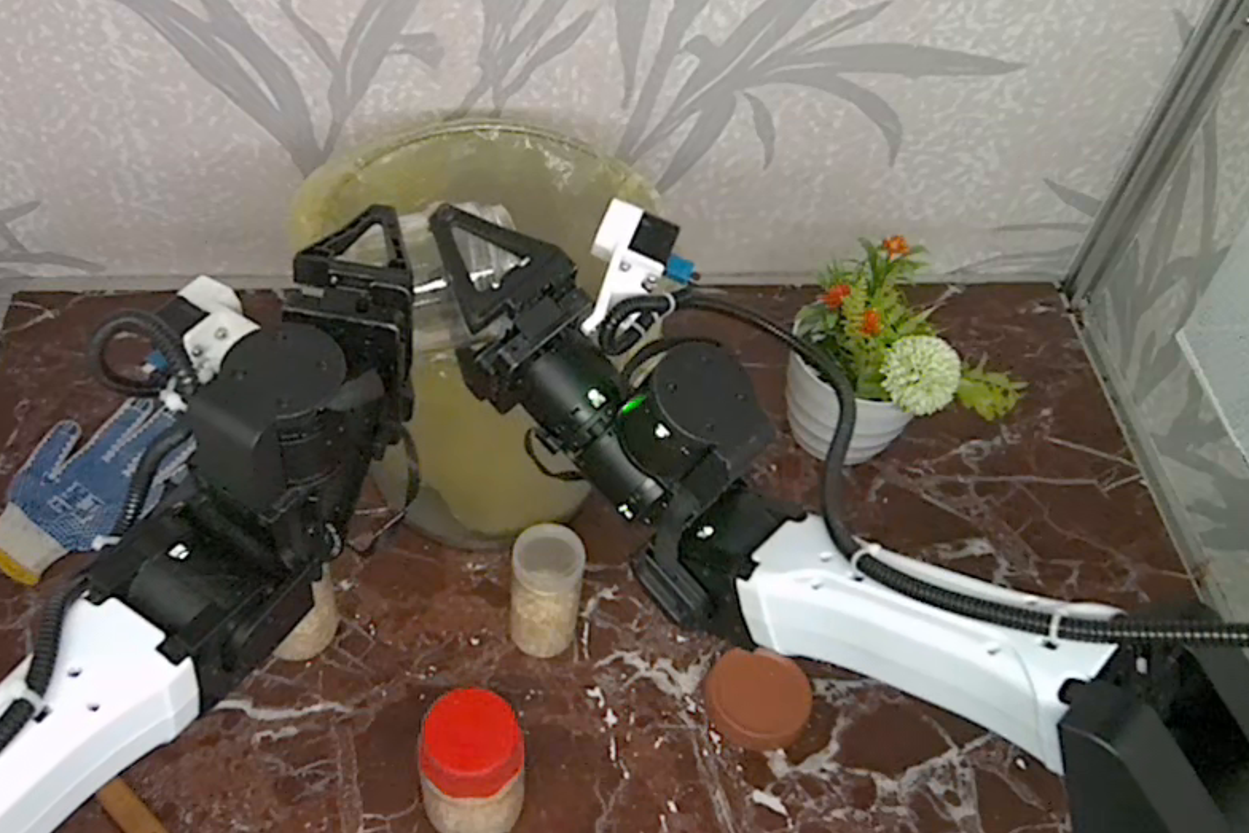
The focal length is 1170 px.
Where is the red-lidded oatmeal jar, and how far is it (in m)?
(470, 747), 0.780 m
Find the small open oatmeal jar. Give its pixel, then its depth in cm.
(547, 582), 91.6 cm
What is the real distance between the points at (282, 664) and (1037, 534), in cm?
67.0
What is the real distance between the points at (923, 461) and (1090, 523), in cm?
15.2
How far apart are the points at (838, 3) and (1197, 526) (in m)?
0.590
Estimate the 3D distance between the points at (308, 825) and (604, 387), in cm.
43.6
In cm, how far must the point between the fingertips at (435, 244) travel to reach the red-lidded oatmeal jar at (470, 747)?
33.4
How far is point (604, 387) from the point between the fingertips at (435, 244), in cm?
13.9
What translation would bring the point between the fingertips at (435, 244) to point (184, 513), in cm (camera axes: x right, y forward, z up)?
-11.9, -13.5, -15.0
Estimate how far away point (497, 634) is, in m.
0.978
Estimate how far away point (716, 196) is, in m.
1.196
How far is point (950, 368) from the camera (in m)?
0.958
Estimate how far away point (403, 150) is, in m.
0.948
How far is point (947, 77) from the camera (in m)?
1.092
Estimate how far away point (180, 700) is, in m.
0.514
